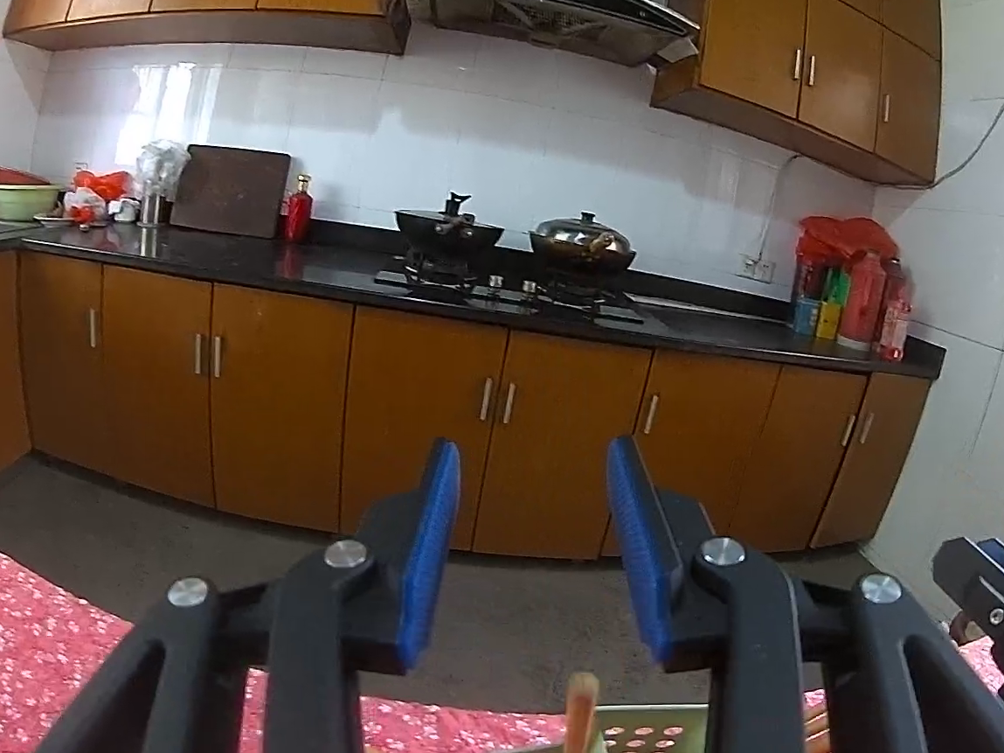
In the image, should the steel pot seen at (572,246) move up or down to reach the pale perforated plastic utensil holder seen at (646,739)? down
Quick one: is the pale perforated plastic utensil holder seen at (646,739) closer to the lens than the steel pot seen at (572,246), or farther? closer
